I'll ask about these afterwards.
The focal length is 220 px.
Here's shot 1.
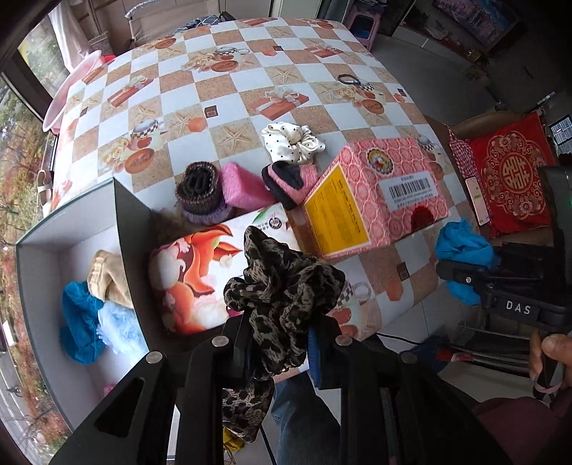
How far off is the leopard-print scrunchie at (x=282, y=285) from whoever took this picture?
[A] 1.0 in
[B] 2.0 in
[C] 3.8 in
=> C
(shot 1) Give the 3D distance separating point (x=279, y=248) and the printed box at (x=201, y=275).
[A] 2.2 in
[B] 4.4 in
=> B
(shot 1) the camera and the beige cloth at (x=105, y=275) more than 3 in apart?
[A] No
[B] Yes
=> B
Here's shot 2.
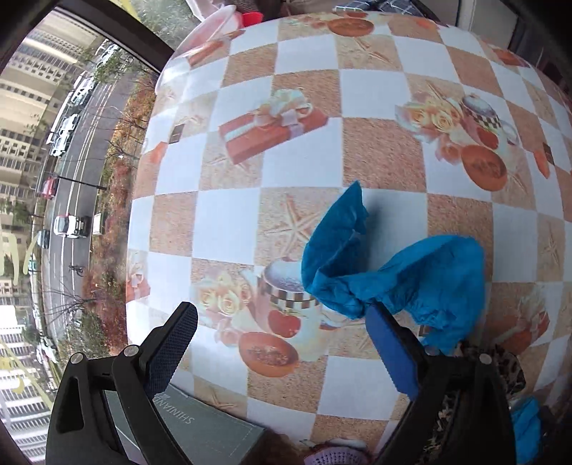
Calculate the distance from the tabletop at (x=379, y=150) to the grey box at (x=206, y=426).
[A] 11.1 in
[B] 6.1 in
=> A
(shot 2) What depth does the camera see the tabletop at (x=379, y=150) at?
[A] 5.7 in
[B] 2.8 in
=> A
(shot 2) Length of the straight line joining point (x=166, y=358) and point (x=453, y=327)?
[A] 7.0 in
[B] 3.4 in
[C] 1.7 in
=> A
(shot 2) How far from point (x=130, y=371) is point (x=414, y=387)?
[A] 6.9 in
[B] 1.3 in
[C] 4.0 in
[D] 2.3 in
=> C
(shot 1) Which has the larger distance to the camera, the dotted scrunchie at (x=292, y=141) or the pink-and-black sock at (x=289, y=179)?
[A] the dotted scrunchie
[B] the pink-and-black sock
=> A
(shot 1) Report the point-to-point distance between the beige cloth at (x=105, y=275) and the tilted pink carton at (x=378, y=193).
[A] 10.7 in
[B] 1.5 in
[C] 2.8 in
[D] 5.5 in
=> A
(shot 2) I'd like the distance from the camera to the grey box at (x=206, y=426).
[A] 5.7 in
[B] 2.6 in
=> A
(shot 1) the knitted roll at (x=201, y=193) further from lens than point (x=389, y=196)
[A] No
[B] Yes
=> B
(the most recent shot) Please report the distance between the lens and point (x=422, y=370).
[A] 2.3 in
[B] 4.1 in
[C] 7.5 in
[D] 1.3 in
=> A
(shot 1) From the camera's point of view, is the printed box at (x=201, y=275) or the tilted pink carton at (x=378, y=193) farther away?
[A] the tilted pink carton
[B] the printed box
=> B
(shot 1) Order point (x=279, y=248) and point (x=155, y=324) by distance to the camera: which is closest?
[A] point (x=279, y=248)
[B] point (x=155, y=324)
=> A
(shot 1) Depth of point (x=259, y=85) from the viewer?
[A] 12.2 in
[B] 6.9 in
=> A
